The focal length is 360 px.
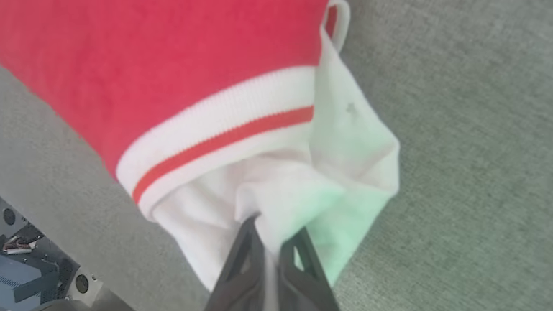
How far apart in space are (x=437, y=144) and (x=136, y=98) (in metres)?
0.100

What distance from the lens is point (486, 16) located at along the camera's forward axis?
0.113 meters

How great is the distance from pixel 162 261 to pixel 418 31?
0.496 feet

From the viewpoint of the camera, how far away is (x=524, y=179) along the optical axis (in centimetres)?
11.7

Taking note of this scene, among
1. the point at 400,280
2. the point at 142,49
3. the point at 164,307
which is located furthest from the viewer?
the point at 164,307

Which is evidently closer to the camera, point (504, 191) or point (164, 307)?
point (504, 191)

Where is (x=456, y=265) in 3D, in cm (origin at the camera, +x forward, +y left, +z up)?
(12.9, -6.5, -4.0)

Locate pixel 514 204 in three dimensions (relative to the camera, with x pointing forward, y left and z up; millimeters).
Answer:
(119, -79, -16)

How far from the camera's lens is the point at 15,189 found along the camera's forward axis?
0.203 m

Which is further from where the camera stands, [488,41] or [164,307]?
[164,307]

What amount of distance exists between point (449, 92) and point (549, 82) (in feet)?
0.092

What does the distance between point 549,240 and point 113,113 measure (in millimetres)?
147

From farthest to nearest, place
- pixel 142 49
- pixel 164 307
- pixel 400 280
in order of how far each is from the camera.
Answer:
1. pixel 164 307
2. pixel 400 280
3. pixel 142 49

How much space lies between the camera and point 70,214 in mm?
193

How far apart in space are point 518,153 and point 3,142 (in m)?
0.255

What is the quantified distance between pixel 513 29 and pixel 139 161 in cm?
12.1

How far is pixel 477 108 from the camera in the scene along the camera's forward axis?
0.118 meters

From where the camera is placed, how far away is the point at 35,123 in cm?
19.4

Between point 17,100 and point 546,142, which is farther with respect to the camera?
point 17,100

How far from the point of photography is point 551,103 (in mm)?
111

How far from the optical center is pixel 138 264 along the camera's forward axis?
18.2 centimetres

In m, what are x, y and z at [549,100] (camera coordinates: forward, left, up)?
(0.111, -0.084, 0.017)

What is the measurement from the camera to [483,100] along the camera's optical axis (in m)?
0.117
